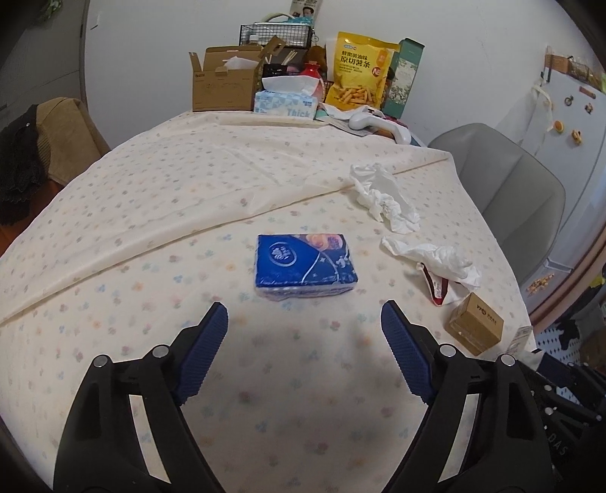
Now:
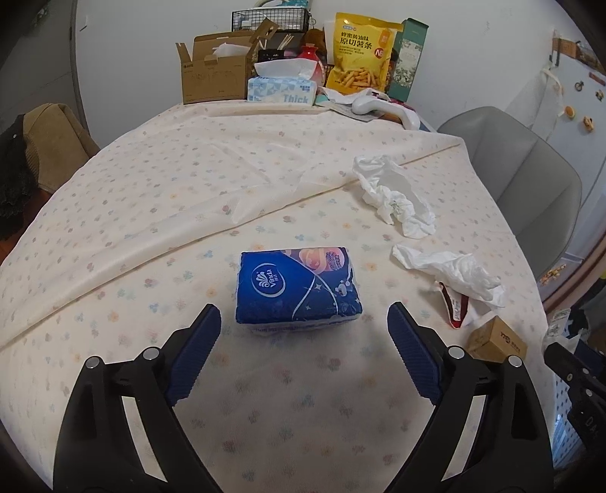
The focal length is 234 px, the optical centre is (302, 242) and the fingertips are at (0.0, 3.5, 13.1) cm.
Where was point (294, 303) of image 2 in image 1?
[304, 271]
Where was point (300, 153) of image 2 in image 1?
[304, 161]
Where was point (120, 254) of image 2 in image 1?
[147, 232]
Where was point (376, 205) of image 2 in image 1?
[368, 205]
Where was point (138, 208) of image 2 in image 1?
[159, 198]
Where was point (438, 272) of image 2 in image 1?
[420, 257]
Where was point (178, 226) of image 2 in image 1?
[201, 212]
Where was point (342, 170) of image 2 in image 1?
[340, 176]
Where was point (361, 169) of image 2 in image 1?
[356, 174]
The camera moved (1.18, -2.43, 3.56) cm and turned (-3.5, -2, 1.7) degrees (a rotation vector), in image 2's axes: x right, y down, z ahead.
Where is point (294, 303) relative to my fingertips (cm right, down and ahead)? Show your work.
Same point in image 1: (304, 271)
Lens distortion: small
Without the rotation = (304, 271) rotated by (3.5, 2, -1.7) degrees = (313, 256)
Parallax in y = 256 − 303 = -47 px
Pixels from centre = 256 − 242 = 14 px
Depth = (focal length × move down − pixels from centre × move ahead) / parallax = (234 × (-2.43) − 14 × 3.56) / (-47) = (-568.62 − 49.84) / (-47) = -618.46 / (-47) = 13.2 cm
Right of the camera = (x − centre x) × depth / focal length = (294 − 302) × 13.2 / 234 = -0.5 cm
Down from the camera = (y − centre y) × depth / focal length = (303 − 242) × 13.2 / 234 = 3.4 cm
From the fingertips = (right, down, depth) − fingertips = (-0.5, 3.4, 13.2) − (0.0, 3.5, 13.1) = (-0.5, -0.1, 0.1) cm
Is that point where the fingertips would close? yes
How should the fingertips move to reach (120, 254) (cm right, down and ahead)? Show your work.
Same point in image 1: (147, 232)
Lens distortion: too large to triangulate
Estimated depth ≈ 14.1 cm
Right of the camera ≈ -14.2 cm
Down from the camera ≈ 0.9 cm
From the fingertips = (right, down, depth) − fingertips = (-14.2, 0.9, 14.1) − (0.0, 3.5, 13.1) = (-14.2, -2.6, 1.0) cm
Is that point where the fingertips would close? no
